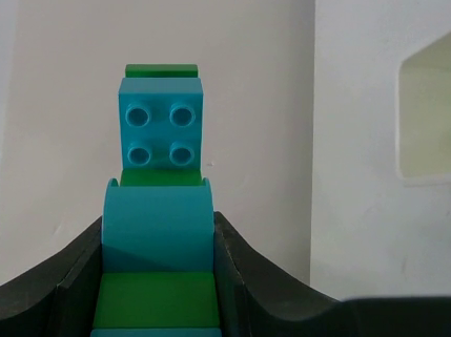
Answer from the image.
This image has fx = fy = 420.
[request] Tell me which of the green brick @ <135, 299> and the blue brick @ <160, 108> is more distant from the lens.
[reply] The blue brick.
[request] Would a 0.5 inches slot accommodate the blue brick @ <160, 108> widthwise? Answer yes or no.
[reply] no
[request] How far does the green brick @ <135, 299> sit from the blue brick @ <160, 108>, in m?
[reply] roughly 0.071 meters
